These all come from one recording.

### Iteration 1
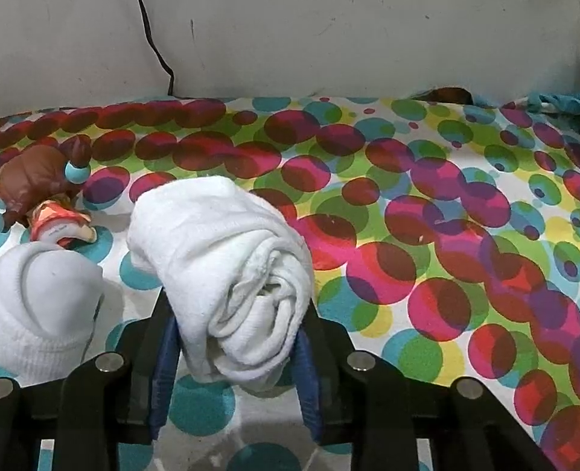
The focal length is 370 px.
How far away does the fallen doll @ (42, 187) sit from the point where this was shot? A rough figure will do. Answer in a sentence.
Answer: It's about 0.14 meters away.

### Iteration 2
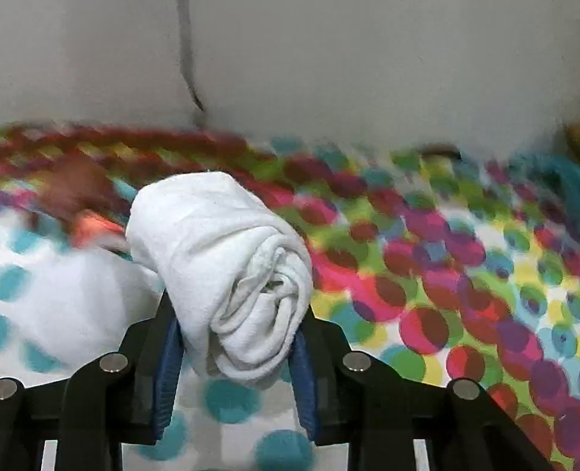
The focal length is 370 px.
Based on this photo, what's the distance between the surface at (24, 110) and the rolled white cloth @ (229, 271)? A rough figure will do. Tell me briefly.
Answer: Around 0.29 meters, point to point.
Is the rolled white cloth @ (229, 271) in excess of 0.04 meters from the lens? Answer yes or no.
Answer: Yes.
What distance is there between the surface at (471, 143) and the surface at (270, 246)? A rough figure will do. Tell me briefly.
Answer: About 0.24 meters.

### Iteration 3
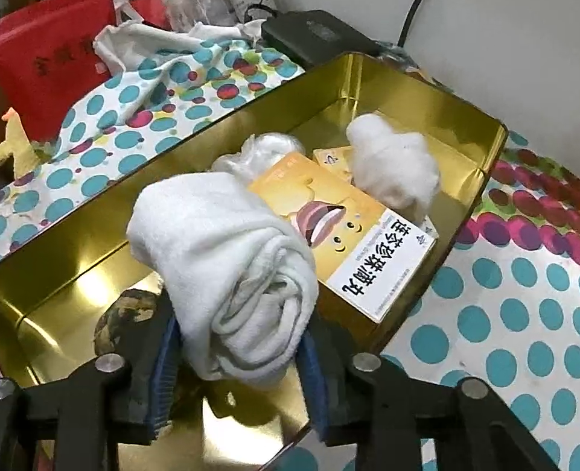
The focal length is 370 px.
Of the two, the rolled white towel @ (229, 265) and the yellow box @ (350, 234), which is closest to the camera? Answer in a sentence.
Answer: The rolled white towel sits closer.
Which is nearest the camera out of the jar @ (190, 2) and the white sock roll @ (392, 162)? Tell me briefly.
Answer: Should be the white sock roll.
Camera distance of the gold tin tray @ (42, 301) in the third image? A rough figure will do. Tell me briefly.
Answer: About 0.18 meters.
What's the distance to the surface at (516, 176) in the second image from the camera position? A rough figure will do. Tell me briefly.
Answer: Estimated at 0.27 meters.
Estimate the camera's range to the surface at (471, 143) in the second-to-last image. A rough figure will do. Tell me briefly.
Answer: About 0.27 meters.
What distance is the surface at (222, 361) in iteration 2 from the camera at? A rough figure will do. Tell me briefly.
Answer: Estimated at 0.10 meters.
